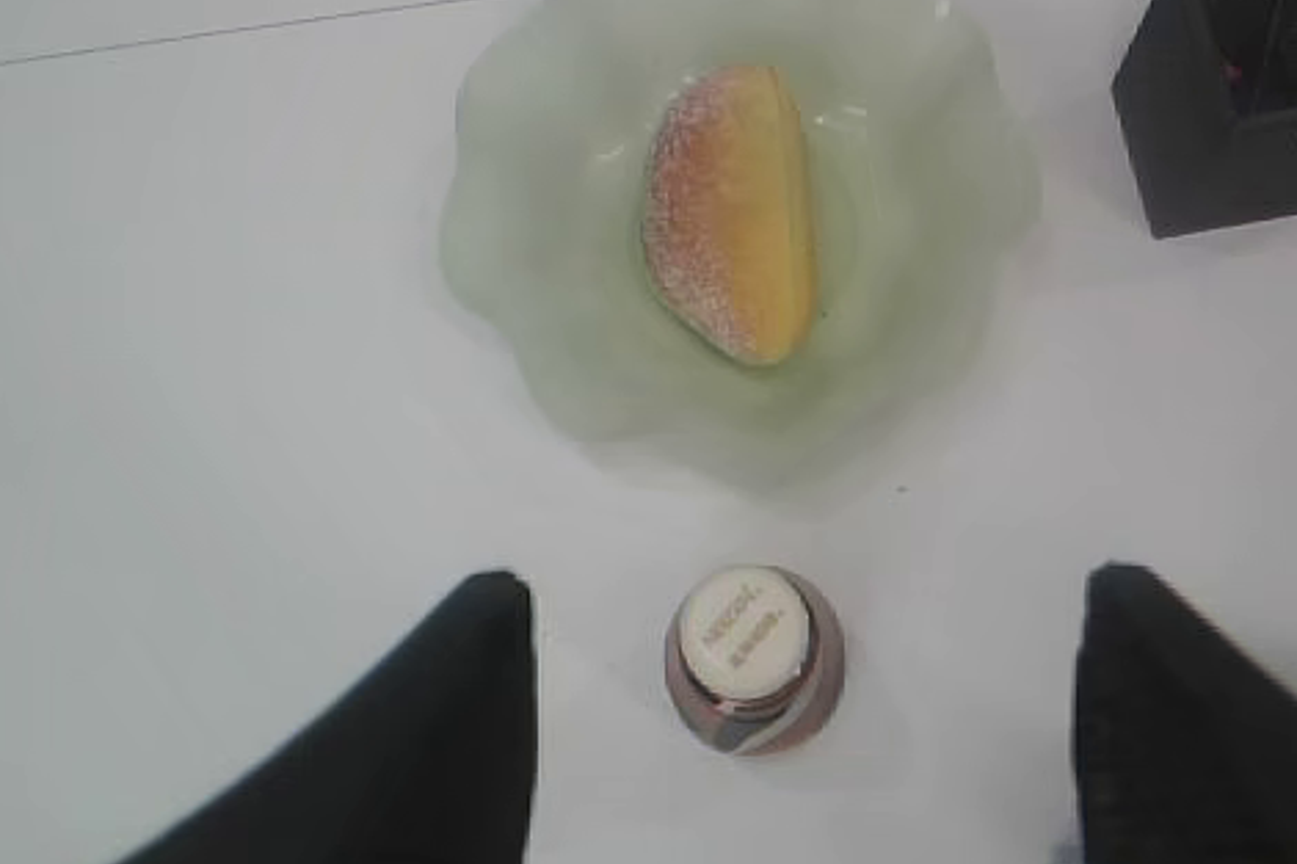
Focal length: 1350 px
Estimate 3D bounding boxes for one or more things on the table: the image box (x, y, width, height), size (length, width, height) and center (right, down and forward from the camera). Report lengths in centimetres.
- small jar with lid: [665, 566, 179, 190], [4.5, 4.4, 16.8], [3.5, 7.5, 41.9] cm

